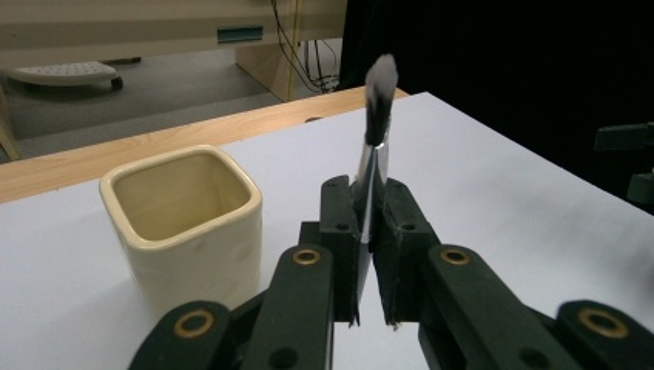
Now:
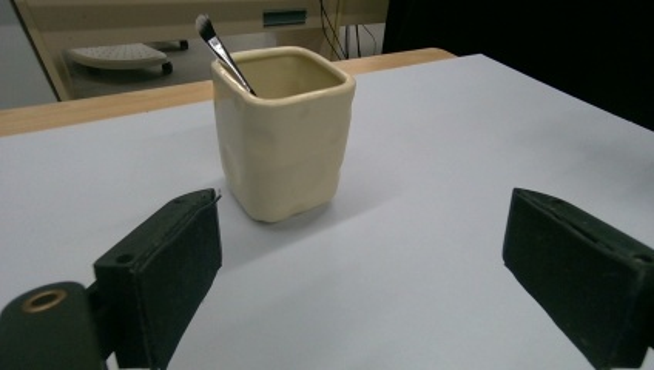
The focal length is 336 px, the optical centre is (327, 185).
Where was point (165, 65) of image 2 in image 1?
[115, 80]
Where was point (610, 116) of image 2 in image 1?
[543, 163]
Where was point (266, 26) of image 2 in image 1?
[220, 43]
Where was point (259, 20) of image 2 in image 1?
[214, 37]
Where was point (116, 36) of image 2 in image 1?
[53, 55]
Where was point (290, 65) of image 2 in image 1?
[200, 164]
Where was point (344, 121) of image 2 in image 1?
[253, 236]
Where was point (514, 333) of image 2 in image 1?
out of view
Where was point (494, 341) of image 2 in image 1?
out of view
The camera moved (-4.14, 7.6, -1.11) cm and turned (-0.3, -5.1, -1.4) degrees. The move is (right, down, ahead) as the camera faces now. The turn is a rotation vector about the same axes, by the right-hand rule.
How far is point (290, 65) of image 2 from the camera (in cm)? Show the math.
Same point in image 1: (200, 164)
Lens distortion: small
With the camera's turn undone = (200, 164) rotated by (0.3, 5.1, 1.4) degrees = (234, 160)
Parallax in y = 160 - 65 = 95 px
Pixels from centre = 160 - 185 = -25 px
Depth = (focal length · move down - pixels from centre · move ahead) / parallax = (336 · 7.6 - (-25) · (-1.11)) / 95 = (2553.6 - 27.75) / 95 = 2525.85 / 95 = 26.6 cm
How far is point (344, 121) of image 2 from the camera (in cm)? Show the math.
Same point in image 1: (253, 236)
Lens distortion: small
With the camera's turn undone = (253, 236) rotated by (0.3, 5.1, 1.4) degrees = (283, 232)
Parallax in y = 232 - 121 = 111 px
Pixels from centre = 232 - 185 = 47 px
Depth = (focal length · move down - pixels from centre · move ahead) / parallax = (336 · 7.6 - 47 · (-1.11)) / 111 = (2553.6 - (-52.17)) / 111 = 2605.77 / 111 = 23.5 cm
